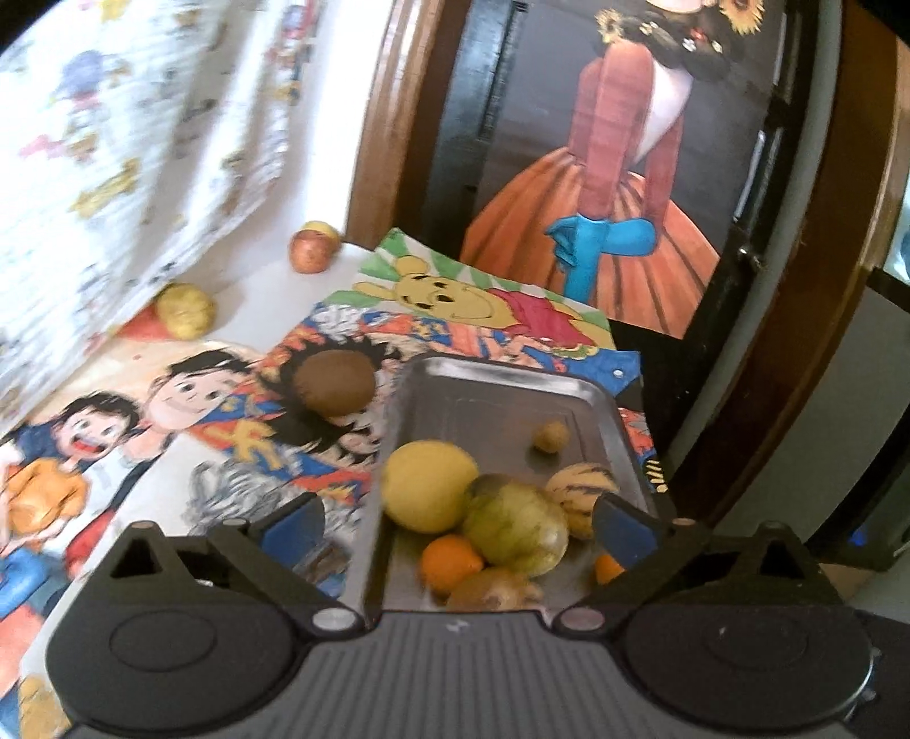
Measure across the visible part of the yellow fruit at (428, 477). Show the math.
Physical size ~ 5.4 cm
Edge pixels: (410, 529), (441, 441)
Size in the image = sqrt((441 - 410)**2 + (529 - 441)**2) = 93 px
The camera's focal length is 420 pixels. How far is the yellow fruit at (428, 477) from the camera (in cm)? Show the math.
Depth = focal length * physical size / size in the image = 420 * 5.4 / 93 = 24.4 cm
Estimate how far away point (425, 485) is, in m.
0.228
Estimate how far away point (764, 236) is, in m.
0.803
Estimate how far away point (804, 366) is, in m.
0.646
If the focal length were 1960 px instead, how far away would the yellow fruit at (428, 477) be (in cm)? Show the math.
Depth = focal length * physical size / size in the image = 1960 * 5.4 / 93 = 113.8 cm
